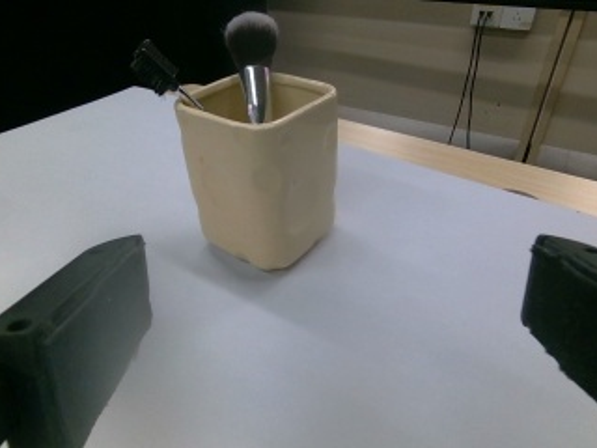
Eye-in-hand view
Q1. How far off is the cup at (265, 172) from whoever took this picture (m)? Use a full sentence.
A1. From the viewpoint of this photo, the cup at (265, 172) is 0.225 m away.

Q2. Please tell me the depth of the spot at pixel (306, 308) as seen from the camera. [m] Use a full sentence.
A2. The camera is separated from the spot at pixel (306, 308) by 0.252 m.

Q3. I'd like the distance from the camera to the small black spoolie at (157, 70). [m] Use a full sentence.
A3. The small black spoolie at (157, 70) lies at roughly 0.225 m from the camera.

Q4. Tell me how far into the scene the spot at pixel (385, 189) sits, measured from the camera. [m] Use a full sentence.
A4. From where the picture was taken, the spot at pixel (385, 189) is about 0.356 m away.

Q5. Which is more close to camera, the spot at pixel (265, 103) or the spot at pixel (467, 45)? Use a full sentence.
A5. Of the spot at pixel (265, 103) and the spot at pixel (467, 45), the lower depth value goes to the spot at pixel (265, 103).

